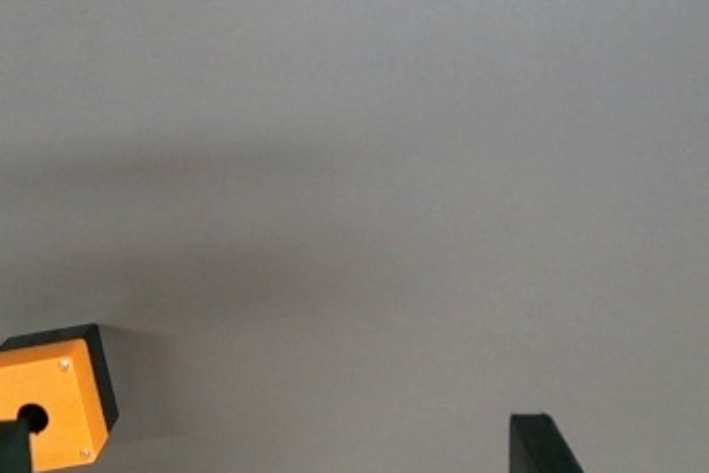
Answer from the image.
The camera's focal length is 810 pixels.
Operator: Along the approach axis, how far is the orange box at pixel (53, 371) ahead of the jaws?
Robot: 36 cm
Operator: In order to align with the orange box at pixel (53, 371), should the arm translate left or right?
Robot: left
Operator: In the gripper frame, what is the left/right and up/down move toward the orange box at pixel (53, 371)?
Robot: 17 cm to the left and 14 cm down
